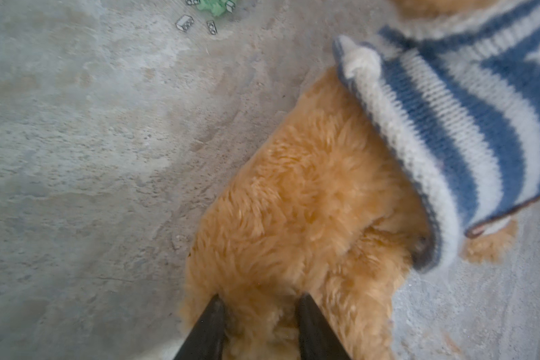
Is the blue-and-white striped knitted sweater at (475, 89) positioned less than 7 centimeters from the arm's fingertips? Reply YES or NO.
NO.
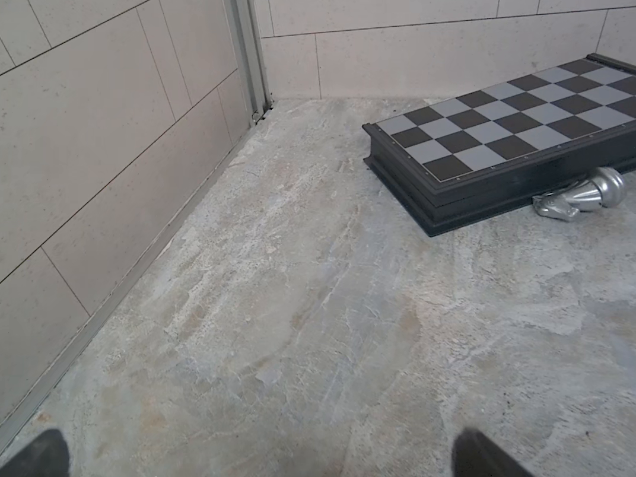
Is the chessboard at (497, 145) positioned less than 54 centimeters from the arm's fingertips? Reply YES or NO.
YES.
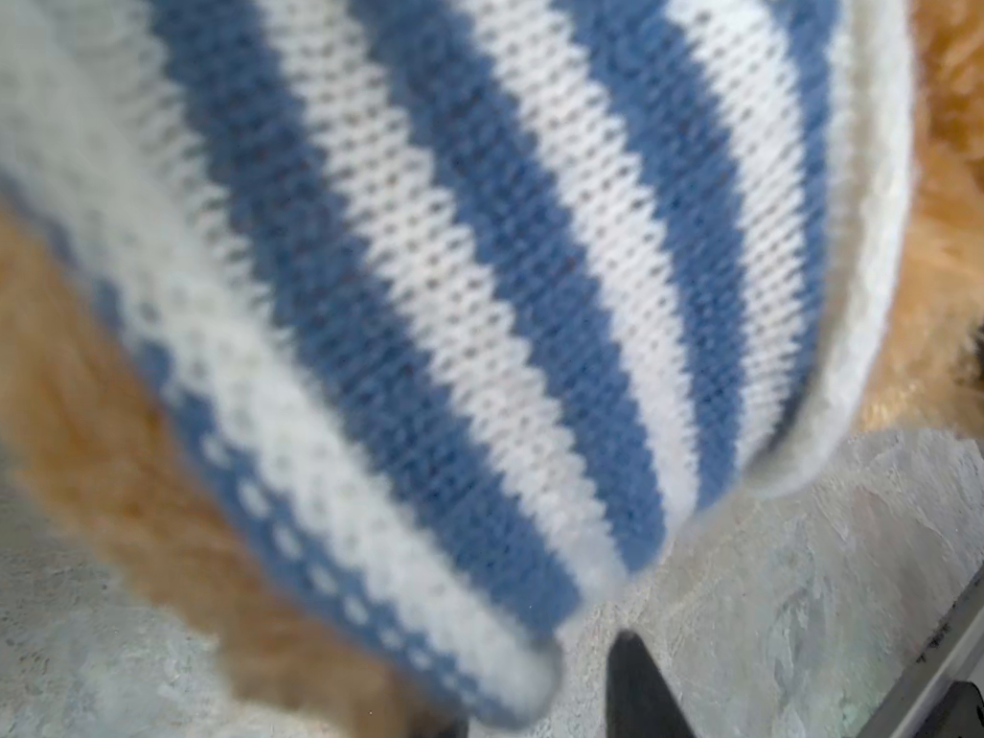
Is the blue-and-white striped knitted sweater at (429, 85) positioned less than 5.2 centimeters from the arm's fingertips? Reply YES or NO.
NO.
